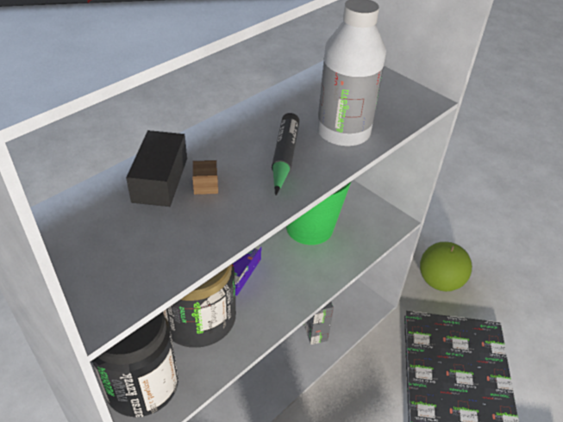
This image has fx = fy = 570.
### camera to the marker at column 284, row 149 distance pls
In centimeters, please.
Depth: 53.2cm.

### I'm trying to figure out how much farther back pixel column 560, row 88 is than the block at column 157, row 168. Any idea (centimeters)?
I'd say 91.4cm.

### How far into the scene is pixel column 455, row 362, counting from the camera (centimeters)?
Somewhere near 82.3cm.

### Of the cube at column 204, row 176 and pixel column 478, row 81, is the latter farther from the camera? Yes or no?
yes

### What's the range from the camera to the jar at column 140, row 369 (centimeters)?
49.4cm, roughly.

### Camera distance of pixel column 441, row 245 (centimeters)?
Pixel column 441, row 245 sits about 90.8cm away.

